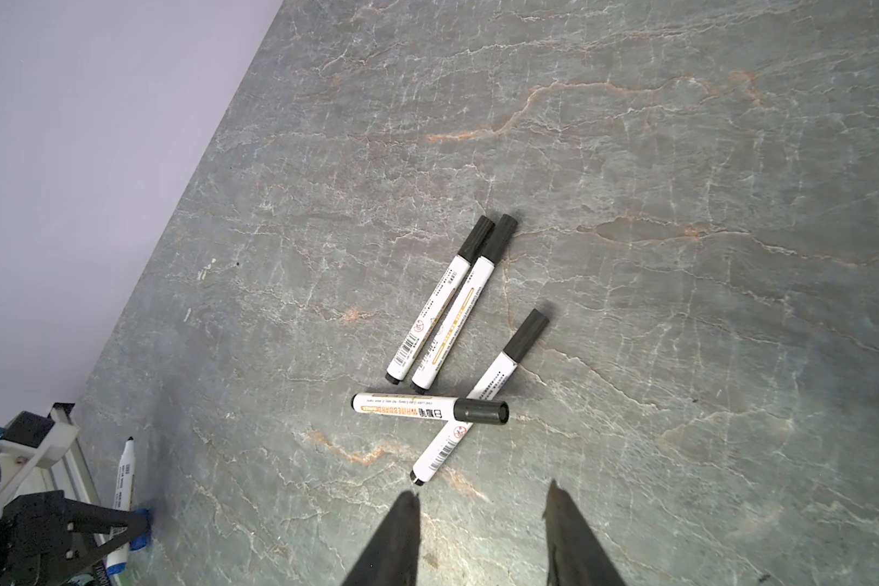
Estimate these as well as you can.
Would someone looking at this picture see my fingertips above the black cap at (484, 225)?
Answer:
No.
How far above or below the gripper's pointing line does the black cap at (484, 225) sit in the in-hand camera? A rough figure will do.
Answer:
It's 13 mm up.
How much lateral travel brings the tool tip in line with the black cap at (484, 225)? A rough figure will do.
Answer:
Roughly 5 mm to the right.
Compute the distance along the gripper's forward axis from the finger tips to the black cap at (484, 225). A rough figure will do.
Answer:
I'd say 207 mm.
